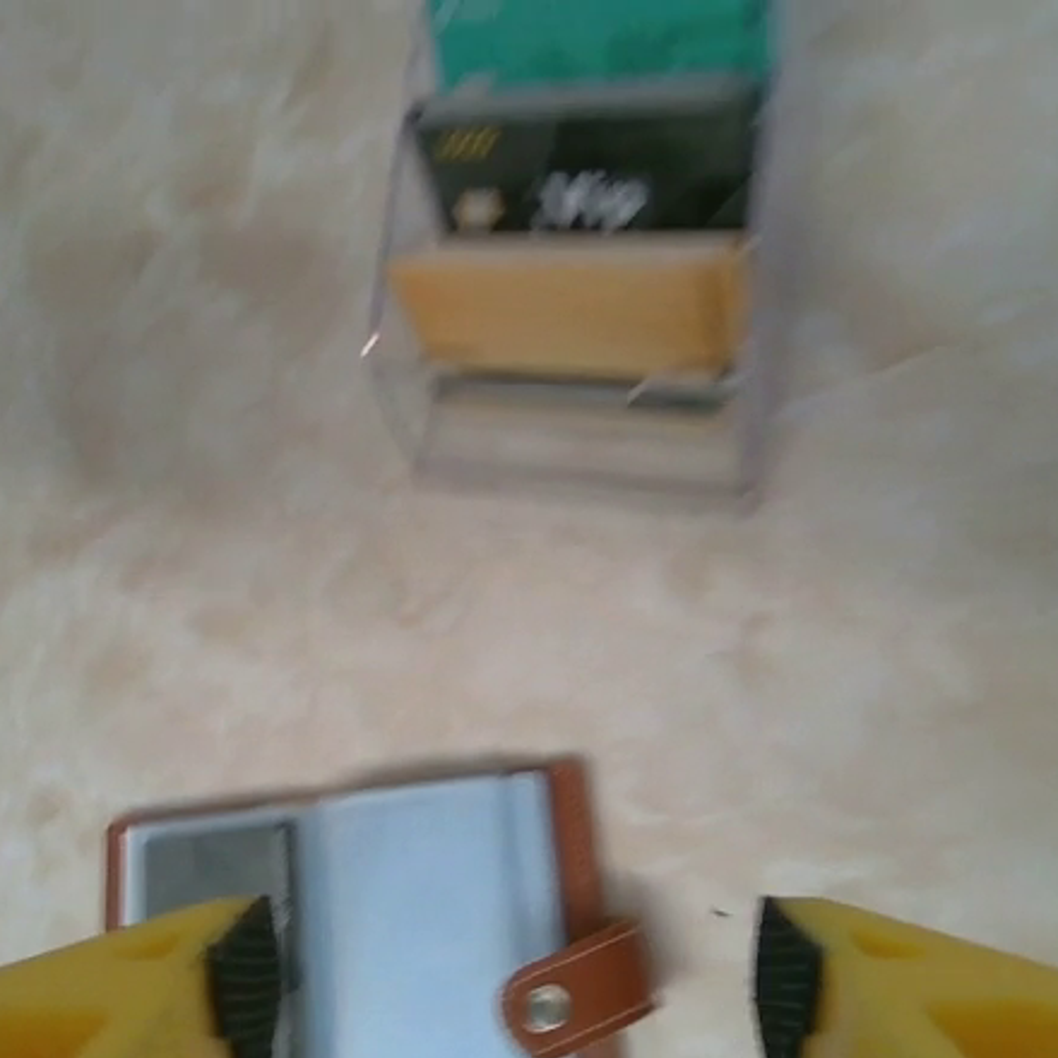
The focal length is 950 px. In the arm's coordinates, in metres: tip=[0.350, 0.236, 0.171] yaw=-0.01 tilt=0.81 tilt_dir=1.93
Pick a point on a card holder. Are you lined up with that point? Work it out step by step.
Card holder: pixel (467, 984)
Spot straight below the gripper: (742, 895)
Offset right in the picture ≈ -0.070 m
Offset up in the picture ≈ -0.022 m
Picture right, in the arm's axes = (cos(yaw), sin(yaw)) = (cos(-0.01), sin(-0.01)) = (1.000, -0.010)
Picture up, in the arm's axes = (-sin(yaw), cos(yaw)) = (0.010, 1.000)
Move = offset right × picture right + offset up × picture up = -0.070 × (1.000, -0.010) + (-0.022) × (0.010, 1.000) = (-0.070, -0.021) m
New position = tip + move = (0.350, 0.236) + (-0.070, -0.021) = (0.280, 0.215) m
Distance to move = √((-0.070)² + (-0.021)²) = 0.073 m
Lined up (within 0.02 m)? 0.073 ≥ 0.02, so no
